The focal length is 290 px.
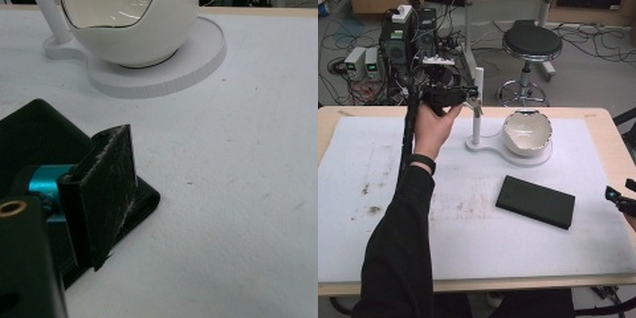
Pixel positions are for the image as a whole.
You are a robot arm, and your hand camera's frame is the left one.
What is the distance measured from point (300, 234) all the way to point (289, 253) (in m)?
0.014

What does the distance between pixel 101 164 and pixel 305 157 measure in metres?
0.171

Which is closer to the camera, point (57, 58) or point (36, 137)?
point (36, 137)

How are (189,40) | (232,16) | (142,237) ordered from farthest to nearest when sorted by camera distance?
(232,16) > (189,40) > (142,237)

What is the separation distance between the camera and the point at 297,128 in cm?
22.4

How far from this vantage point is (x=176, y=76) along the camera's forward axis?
0.293 meters

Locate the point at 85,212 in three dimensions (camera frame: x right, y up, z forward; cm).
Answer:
(-1.8, -1.4, 7.8)

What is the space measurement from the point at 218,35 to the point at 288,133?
172mm

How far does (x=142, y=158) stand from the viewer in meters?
0.246

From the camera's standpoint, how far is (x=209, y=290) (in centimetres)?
16.1

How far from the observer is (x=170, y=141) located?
0.252m

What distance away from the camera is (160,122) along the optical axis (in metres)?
0.271

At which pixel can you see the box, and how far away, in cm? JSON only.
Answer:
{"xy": [12, 148], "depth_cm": 26.4}

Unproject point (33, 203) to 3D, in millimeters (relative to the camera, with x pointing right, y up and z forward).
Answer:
(-30, -11, 77)

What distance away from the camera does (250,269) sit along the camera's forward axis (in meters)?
0.162

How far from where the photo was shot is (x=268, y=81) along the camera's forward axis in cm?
27.5

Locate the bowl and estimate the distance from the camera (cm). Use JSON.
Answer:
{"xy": [125, 27], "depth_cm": 25.9}

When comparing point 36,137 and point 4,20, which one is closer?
point 36,137

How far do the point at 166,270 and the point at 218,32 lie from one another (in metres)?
0.283
